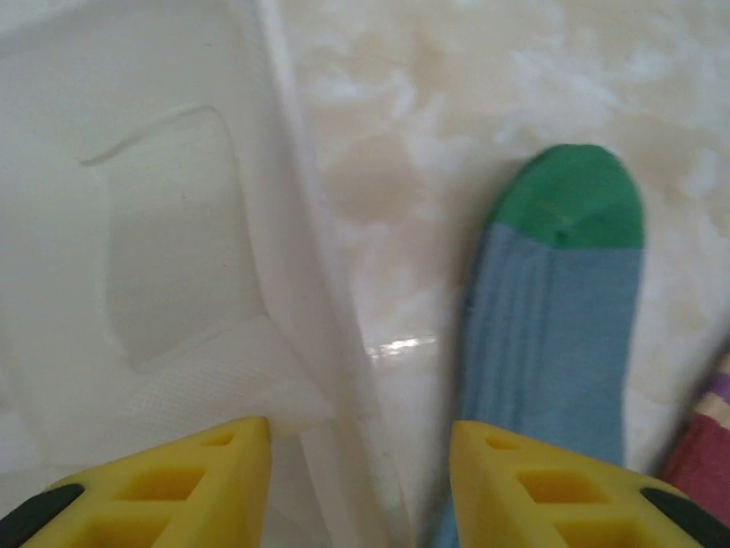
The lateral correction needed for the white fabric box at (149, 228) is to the left.
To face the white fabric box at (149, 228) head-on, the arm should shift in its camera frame up.
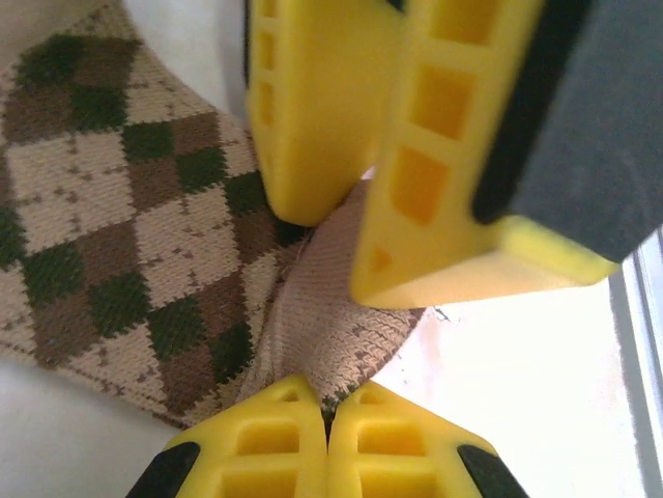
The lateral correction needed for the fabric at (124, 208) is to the left.
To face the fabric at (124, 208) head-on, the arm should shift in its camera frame up.
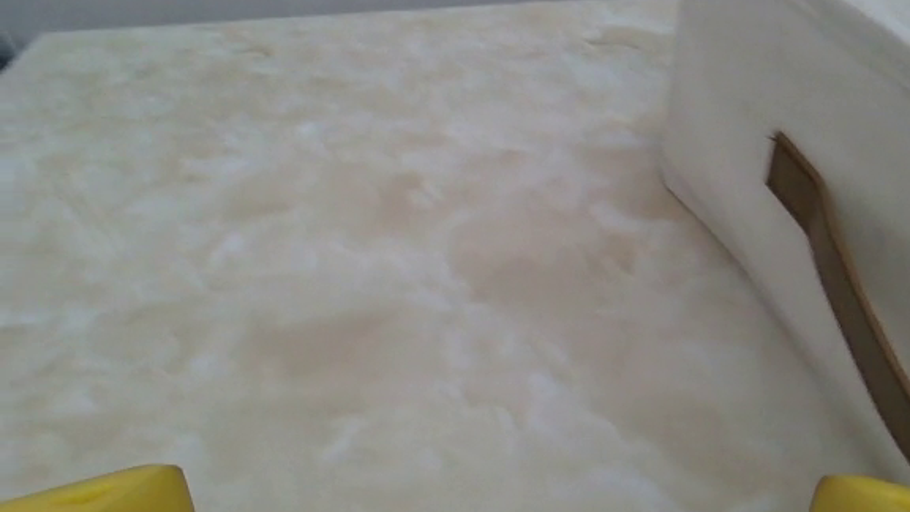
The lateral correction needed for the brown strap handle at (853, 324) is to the right.
